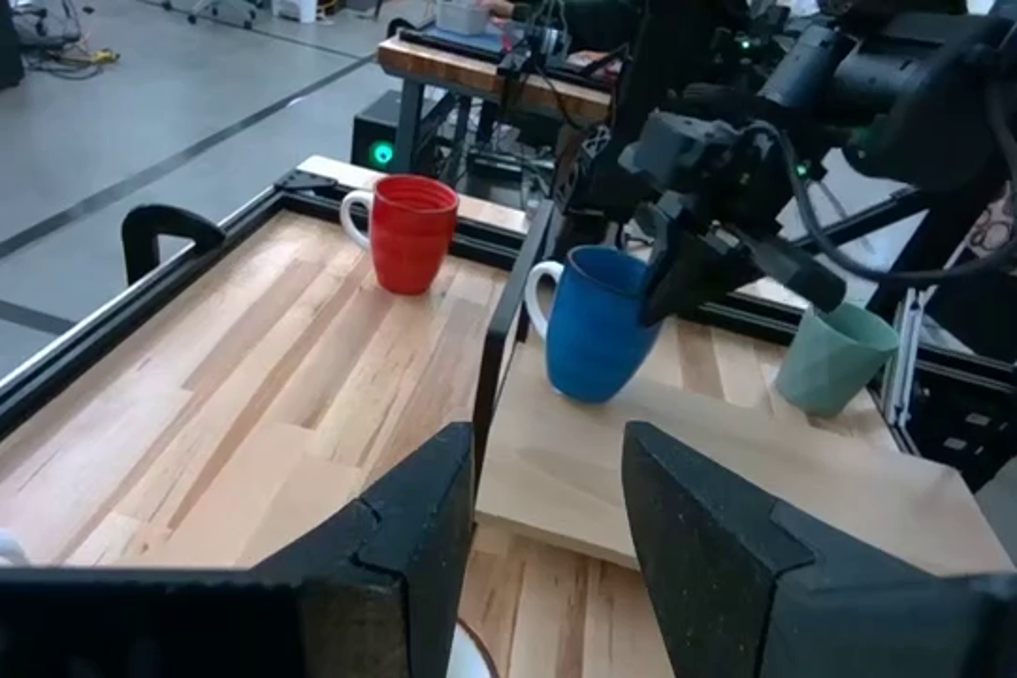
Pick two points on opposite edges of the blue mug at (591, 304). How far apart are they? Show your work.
Real size ≈ 11.4 cm
Opposite edges: (574, 249), (618, 389)
Apparent size = √((618 - 574)² + (389 - 249)²) = 147 px
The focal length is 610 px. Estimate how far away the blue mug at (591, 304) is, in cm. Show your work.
Distance = focal length · real size / apparent size = 610 · 11.4 / 147 = 47.3 cm
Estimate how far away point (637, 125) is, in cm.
60.9
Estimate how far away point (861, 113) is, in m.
0.31
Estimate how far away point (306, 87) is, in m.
3.89
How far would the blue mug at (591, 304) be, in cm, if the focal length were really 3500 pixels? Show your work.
Distance = focal length · real size / apparent size = 3500 · 11.4 / 147 = 271.4 cm
